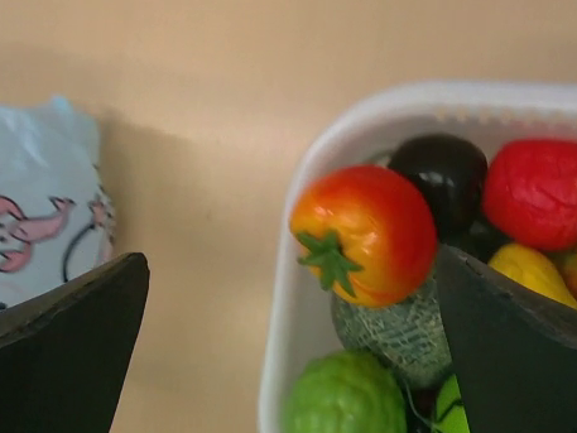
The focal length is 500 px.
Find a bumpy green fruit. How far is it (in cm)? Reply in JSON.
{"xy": [342, 413], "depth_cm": 27.0}
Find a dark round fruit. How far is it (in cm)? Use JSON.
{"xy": [446, 174], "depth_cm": 28.8}
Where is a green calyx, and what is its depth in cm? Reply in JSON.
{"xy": [332, 261], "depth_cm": 26.4}
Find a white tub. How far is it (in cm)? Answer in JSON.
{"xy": [321, 143], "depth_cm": 29.6}
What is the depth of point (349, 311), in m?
0.32
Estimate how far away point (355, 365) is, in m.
0.29
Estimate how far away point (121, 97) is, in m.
0.52
